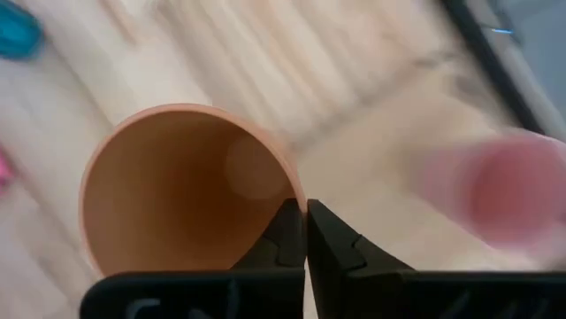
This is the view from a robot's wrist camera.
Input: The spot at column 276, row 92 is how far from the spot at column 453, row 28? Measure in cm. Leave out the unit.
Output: 21.5
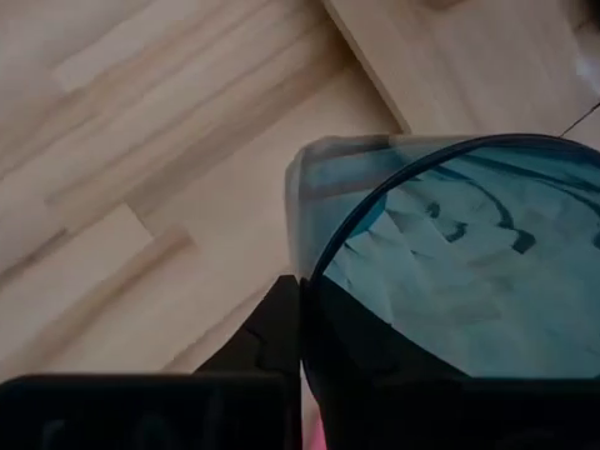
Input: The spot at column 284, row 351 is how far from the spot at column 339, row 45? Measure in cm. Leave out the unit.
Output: 38.1
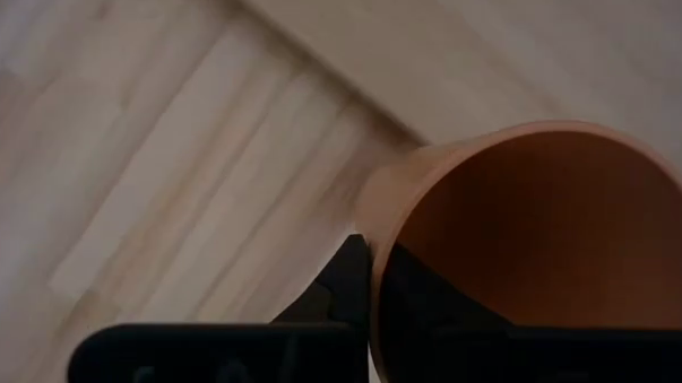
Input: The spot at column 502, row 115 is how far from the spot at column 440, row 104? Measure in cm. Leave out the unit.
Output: 4.0
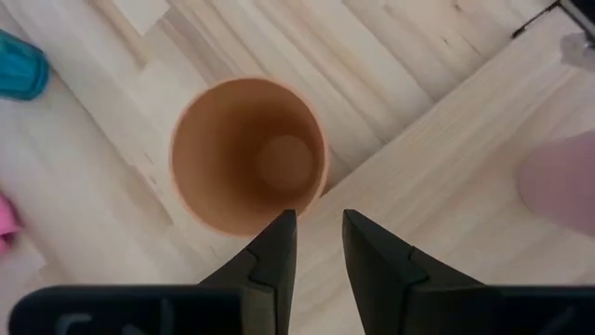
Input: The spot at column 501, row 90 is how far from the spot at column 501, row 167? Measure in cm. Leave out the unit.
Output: 5.4
